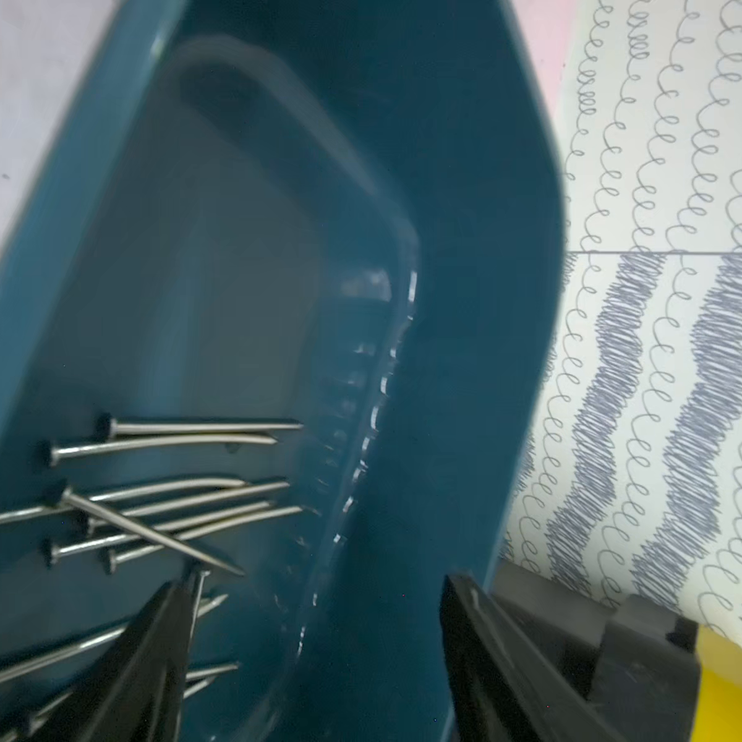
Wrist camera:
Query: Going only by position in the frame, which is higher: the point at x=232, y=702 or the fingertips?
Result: the fingertips
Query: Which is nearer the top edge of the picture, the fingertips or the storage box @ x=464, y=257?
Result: the storage box @ x=464, y=257
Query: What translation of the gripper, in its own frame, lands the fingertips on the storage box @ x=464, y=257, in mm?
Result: 62 millimetres to the right, 47 millimetres up, 111 millimetres forward
